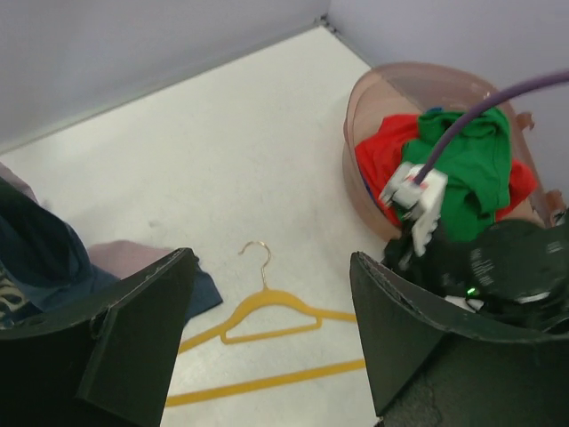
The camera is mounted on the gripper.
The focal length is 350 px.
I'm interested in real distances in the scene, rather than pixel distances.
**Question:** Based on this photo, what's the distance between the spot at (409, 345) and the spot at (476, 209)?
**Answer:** approx 21.3 inches

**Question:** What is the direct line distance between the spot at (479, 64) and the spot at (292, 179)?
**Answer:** Around 17.4 inches, point to point.

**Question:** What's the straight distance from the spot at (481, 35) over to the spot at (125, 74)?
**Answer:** 26.9 inches or so.

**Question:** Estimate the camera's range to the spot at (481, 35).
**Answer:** Roughly 25.9 inches.

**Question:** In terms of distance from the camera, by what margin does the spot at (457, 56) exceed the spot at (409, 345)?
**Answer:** The spot at (457, 56) sits 25.0 inches further back.

